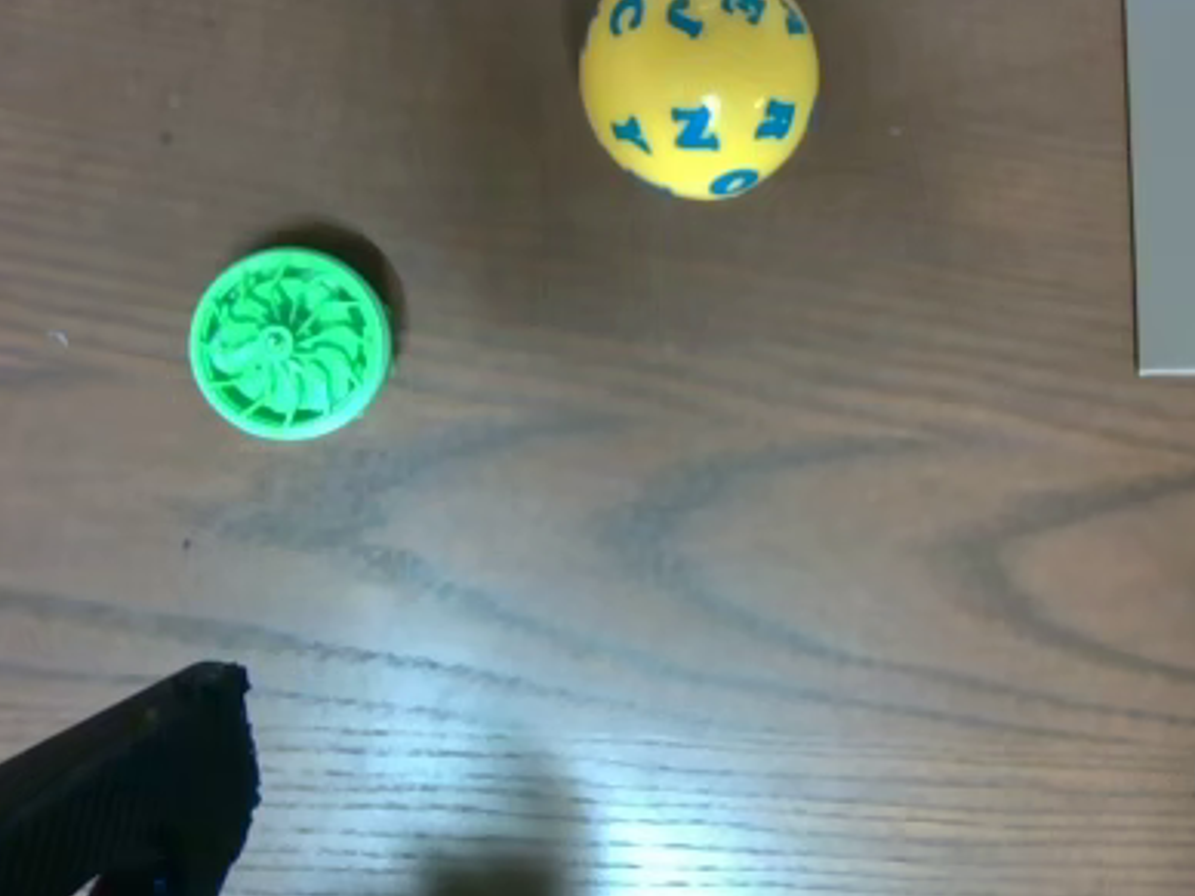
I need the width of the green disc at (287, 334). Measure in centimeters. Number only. 5.2
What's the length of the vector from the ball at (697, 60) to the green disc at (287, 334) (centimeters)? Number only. 13.0
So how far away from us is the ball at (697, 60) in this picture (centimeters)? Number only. 24.7
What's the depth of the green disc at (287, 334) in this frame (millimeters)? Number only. 266
